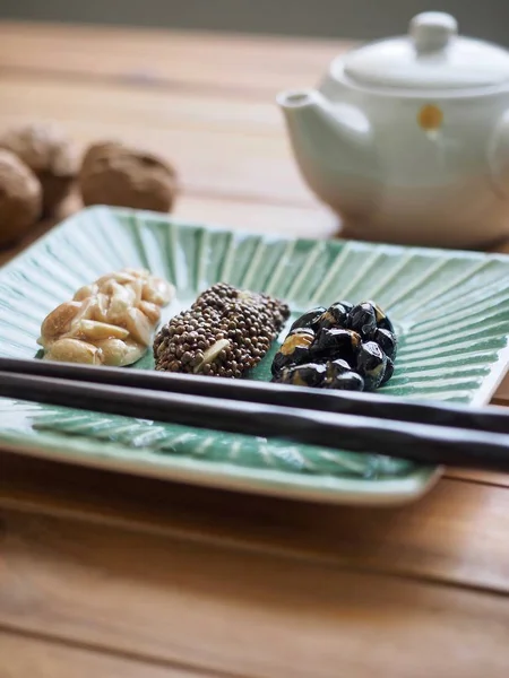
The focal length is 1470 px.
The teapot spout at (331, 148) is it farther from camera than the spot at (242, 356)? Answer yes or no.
yes

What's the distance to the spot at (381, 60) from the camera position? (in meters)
0.605 meters

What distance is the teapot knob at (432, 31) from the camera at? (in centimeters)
59.8 centimeters

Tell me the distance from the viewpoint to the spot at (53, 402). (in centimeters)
47.6 centimeters

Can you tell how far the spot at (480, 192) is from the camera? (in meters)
0.601 meters

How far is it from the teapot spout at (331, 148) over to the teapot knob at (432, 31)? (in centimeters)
6.3 centimeters

